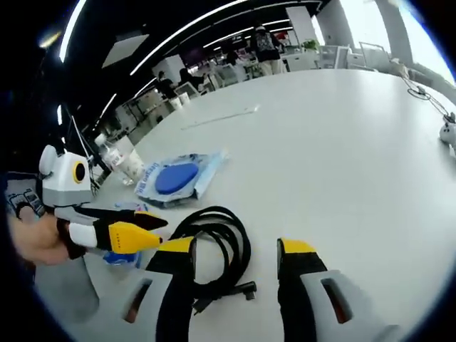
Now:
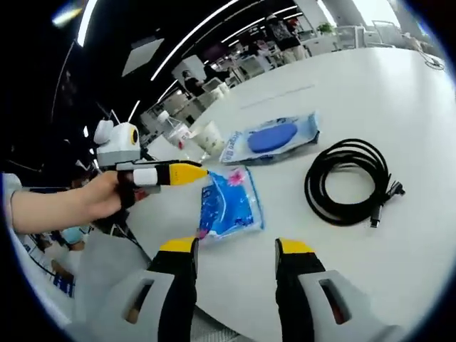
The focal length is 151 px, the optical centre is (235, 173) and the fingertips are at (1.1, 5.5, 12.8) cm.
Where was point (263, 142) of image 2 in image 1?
[165, 182]
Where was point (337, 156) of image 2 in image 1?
[199, 224]
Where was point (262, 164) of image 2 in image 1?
[158, 206]
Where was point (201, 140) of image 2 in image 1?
[124, 168]
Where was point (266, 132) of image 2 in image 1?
[173, 170]
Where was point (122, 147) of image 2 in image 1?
[62, 187]
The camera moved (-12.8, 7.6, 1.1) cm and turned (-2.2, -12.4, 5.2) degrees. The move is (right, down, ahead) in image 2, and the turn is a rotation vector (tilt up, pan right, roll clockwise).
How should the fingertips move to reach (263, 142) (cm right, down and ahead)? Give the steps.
Match in image 1: (165, 182)
Lens distortion: too large to triangulate
Depth: about 28.6 cm
Right of the camera: about 5.4 cm
Down from the camera: about -6.1 cm
From the fingertips = (right, down, depth) - fingertips = (5.4, -6.1, 28.6) - (1.1, 5.5, 12.8) = (4.3, -11.6, 15.8) cm
Between the fingers? no
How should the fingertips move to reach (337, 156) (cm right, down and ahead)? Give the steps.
Match in image 1: (199, 224)
Lens distortion: too large to triangulate
Depth: about 17.1 cm
Right of the camera: about 13.9 cm
Down from the camera: about -2.3 cm
From the fingertips = (right, down, depth) - fingertips = (13.9, -2.3, 17.1) - (1.1, 5.5, 12.8) = (12.8, -7.8, 4.3) cm
Between the fingers? no
